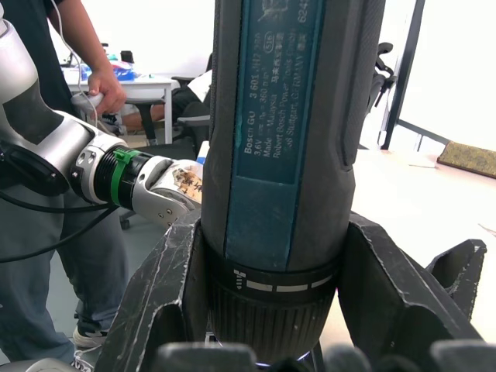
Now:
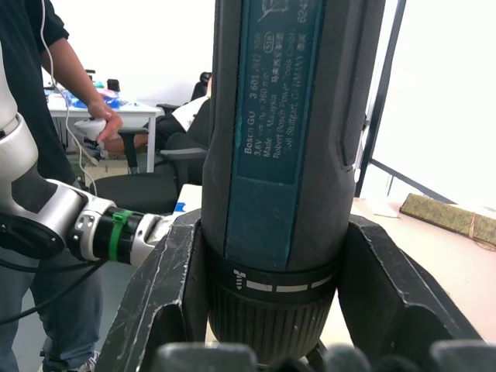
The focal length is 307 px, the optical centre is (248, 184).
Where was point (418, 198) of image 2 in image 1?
[458, 146]
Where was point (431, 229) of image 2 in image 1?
[474, 178]
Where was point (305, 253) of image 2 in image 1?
on the gripper
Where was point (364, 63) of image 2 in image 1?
on the gripper
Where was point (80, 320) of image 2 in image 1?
[108, 283]
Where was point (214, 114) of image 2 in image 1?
on the gripper
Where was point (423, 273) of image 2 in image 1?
on the gripper
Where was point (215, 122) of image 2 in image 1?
on the gripper
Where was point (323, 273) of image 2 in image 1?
on the gripper
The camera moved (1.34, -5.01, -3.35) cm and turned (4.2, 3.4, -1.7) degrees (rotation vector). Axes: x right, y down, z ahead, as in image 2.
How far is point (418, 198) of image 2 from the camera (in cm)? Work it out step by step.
Same point in image 1: (458, 146)
Lens distortion: small
With the camera's turn undone = (458, 146) rotated by (-4.2, -3.4, 1.7) degrees = (432, 175)
Disparity in y = 175 − 198 = -23 px
Pixels from centre = 175 − 184 = -9 px
Depth = (focal length × move down − pixels from centre × move ahead) ÷ disparity = (307 × (-5.01) − (-9) × (-3.35)) ÷ (-23) = (-1538.07 − 30.15) ÷ (-23) = -1568.22 ÷ (-23) = 68.2 cm
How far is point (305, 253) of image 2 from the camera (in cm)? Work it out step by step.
Same point in image 1: it moves with the camera, so can't triangulate
Depth by eye ≈ 6.9 cm
